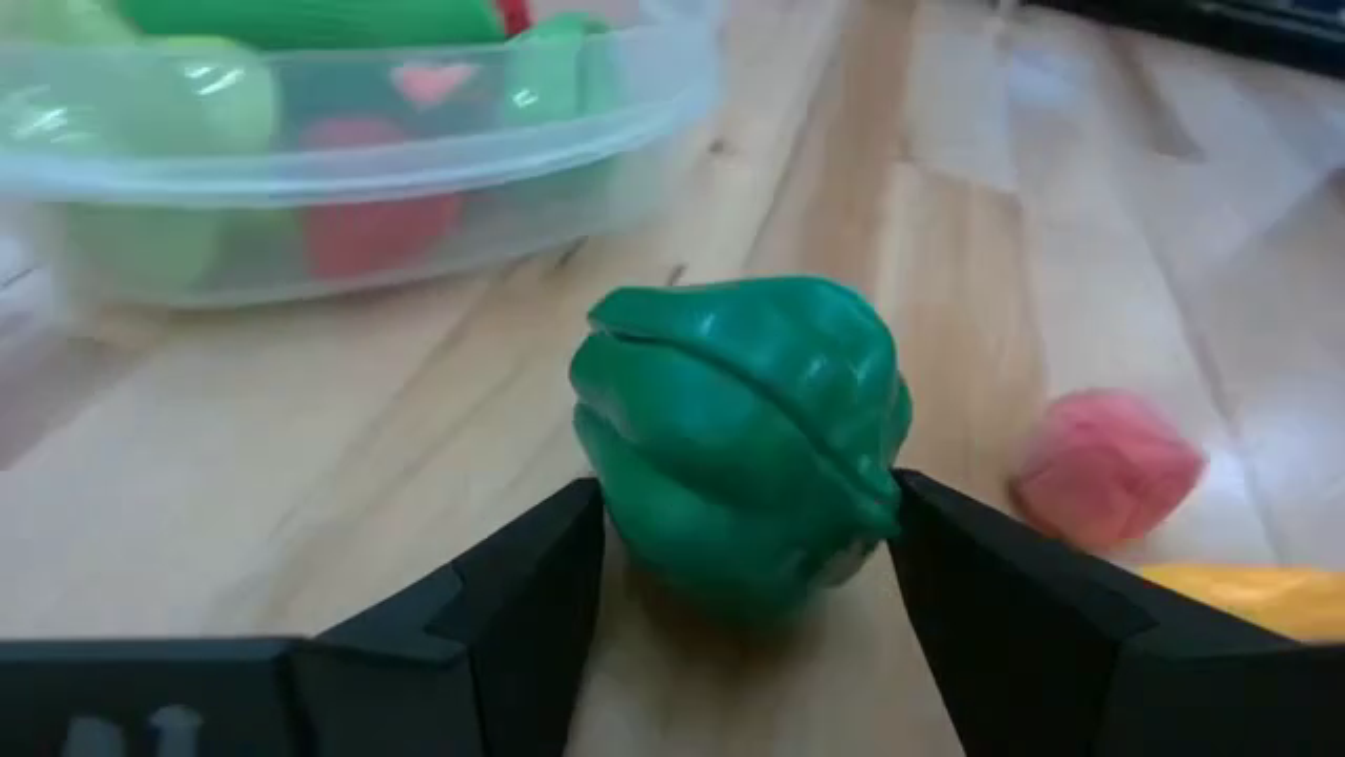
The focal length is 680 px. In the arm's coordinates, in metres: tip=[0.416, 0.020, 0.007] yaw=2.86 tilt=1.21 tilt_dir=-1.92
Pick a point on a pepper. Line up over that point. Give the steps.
Pepper: pixel (740, 440)
Going straight down, the gripper lands at: (742, 504)
Error right in the picture: about -0.007 m
Error up in the picture: about -0.010 m (as if seen from straight overhead; perspective puts the point's pixel above the landing spot)
Picture right, in the arm's axes = (cos(yaw), sin(yaw)) = (cos(2.86), sin(2.86)) = (-0.961, 0.278)
Picture up, in the arm's axes = (-sin(yaw), cos(yaw)) = (-0.278, -0.961)
Move = error right * picture right + error up * picture up = -0.007 * (-0.961, 0.278) + (-0.010) * (-0.278, -0.961) = (0.010, 0.008) m
Target = tip + move = (0.416, 0.020) + (0.010, 0.008) = (0.426, 0.028) m
Length of the move = sqrt(0.010^2 + 0.008^2) = 0.013 m
Lined up already (within 0.02 m)? 0.013 < 0.02, so yes
